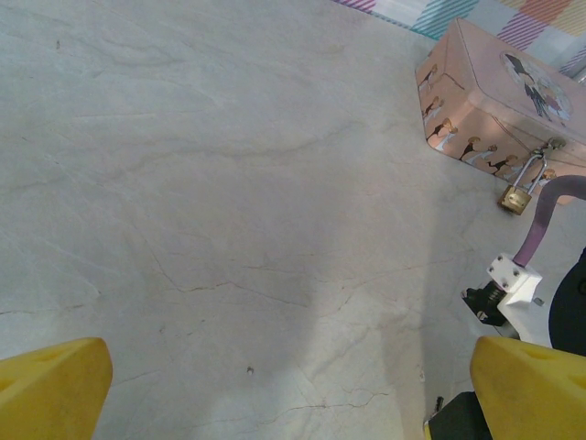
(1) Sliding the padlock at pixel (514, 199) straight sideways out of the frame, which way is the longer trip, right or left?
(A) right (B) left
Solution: (B)
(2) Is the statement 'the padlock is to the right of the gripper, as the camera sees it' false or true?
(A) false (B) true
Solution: (B)
